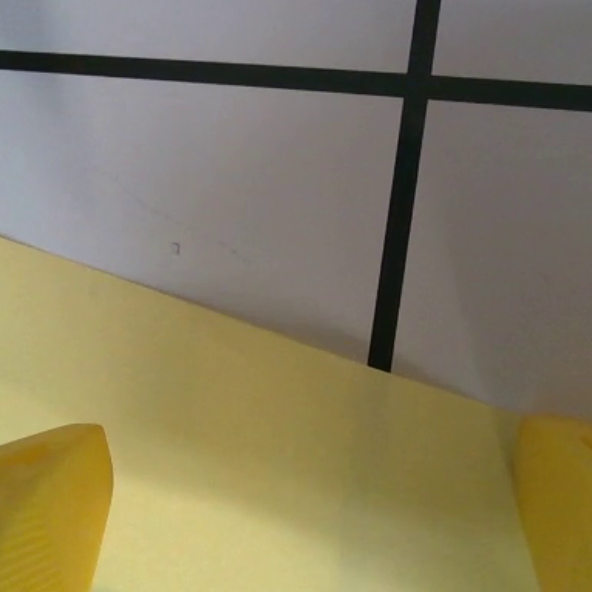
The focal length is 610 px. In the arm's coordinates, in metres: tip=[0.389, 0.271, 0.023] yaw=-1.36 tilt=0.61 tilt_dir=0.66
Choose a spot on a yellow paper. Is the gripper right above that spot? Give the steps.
Yellow paper: at (283, 467)
Where the gripper would land: (325, 436)
Error right in the picture ≈ -0.008 m
Error up in the picture ≈ -0.005 m
Picture right, in the arm's axes = (cos(yaw), sin(yaw)) = (cos(-1.36), sin(-1.36)) = (0.209, -0.978)
Picture up, in the arm's axes = (-sin(yaw), cos(yaw)) = (0.978, 0.209)
Move = error right × picture right + error up × picture up = -0.008 × (0.209, -0.978) + (-0.005) × (0.978, 0.209) = (-0.007, 0.007) m
New position = tip + move = (0.389, 0.271) + (-0.007, 0.007) = (0.382, 0.278) m
Length of the move = √((-0.007)² + 0.007²) = 0.010 m
Lined up (within 0.02 m)? 0.010 < 0.02, so yes
